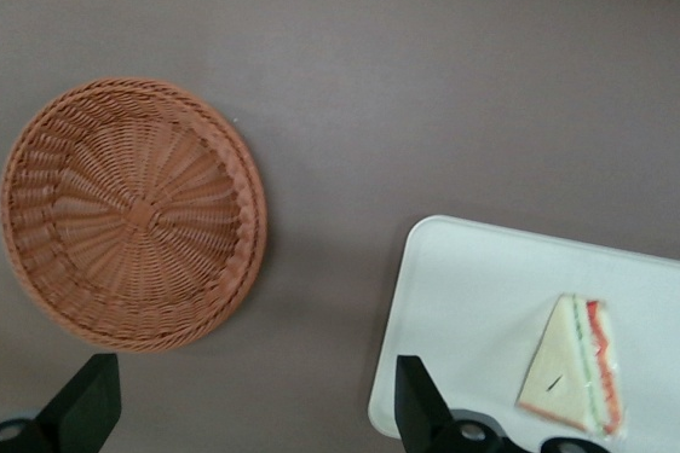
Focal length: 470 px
With pixel columns counted from the left edge, is the tray at (479,288)'s column minus the centre column positive or negative?
A: negative
B: positive
B

From the viewpoint of someone looking out from the camera, is the tray at (479,288) on their right or left?
A: left
B: right
B

